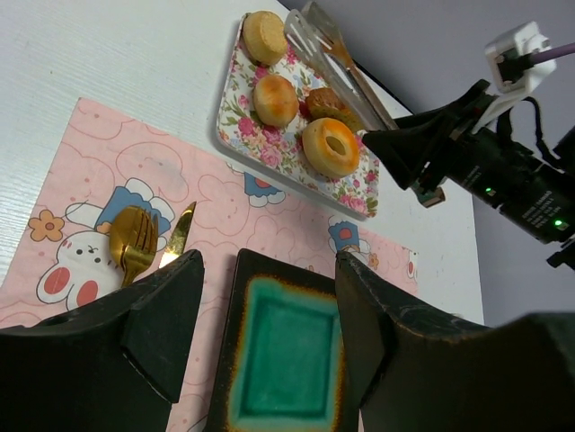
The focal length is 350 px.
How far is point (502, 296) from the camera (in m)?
0.797
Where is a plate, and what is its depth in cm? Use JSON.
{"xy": [280, 375], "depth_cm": 39.1}
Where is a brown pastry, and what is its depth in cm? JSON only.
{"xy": [324, 103], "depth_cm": 48.6}
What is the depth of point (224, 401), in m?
0.336
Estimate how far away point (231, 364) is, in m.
0.348
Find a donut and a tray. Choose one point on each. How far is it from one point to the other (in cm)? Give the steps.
Donut: pixel (330, 146), depth ~ 51.1 cm
Tray: pixel (276, 148), depth ~ 46.9 cm
Difference in the image plane ~ 7.8 cm
Depth difference = 51.1 - 46.9 = 4.2 cm
Straight-line distance = sqrt(difference in the image plane**2 + depth difference**2) = sqrt(7.8**2 + 4.2**2) = 8.9 cm
